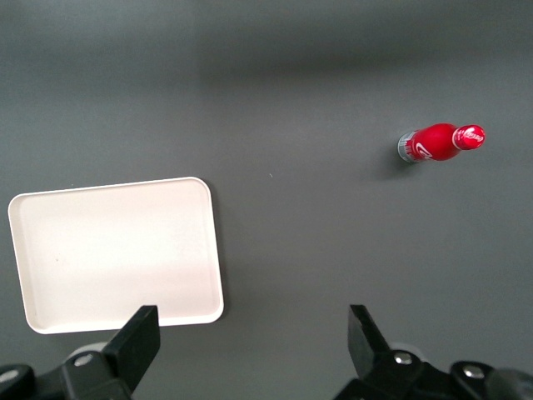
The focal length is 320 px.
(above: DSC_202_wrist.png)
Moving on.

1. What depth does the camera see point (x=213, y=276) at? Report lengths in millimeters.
approx. 575 millimeters
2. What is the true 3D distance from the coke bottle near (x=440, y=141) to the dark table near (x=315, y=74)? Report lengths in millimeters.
approx. 238 millimeters
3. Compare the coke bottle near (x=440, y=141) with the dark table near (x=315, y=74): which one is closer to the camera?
the coke bottle
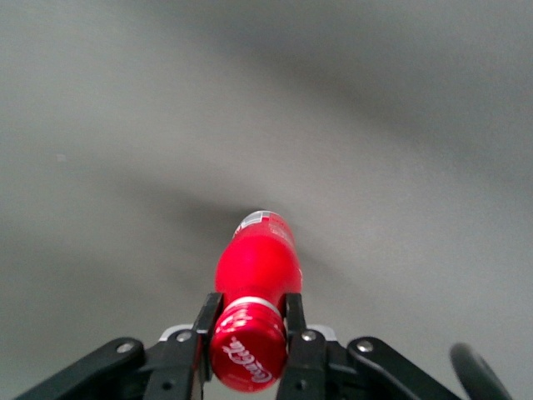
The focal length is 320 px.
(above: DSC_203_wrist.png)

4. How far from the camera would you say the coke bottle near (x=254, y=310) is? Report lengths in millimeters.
approx. 113 millimeters
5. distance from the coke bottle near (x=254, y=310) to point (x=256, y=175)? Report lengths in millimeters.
approx. 198 millimeters
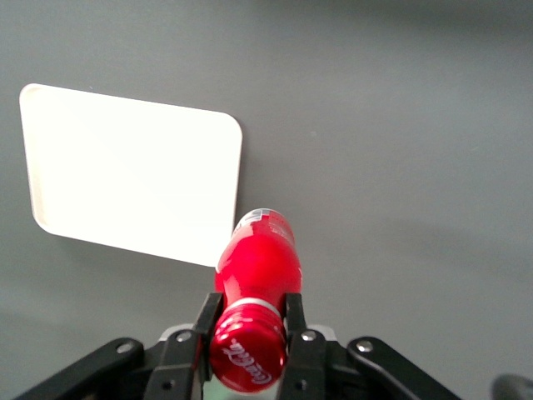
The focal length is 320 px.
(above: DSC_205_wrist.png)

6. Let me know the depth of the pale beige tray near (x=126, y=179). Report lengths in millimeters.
approx. 542 millimeters
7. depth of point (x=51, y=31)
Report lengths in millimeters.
approx. 487 millimeters
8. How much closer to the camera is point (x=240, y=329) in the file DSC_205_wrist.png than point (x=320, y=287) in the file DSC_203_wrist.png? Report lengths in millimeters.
204 millimeters
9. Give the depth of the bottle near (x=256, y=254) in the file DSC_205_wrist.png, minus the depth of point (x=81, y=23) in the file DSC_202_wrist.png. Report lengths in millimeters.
-390 millimeters
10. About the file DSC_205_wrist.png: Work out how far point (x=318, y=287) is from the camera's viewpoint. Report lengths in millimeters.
approx. 549 millimeters
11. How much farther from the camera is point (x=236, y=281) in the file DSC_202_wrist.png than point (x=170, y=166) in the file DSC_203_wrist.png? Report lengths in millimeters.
271 millimeters
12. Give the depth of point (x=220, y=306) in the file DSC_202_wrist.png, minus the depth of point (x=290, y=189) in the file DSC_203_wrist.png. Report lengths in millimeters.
274 millimeters
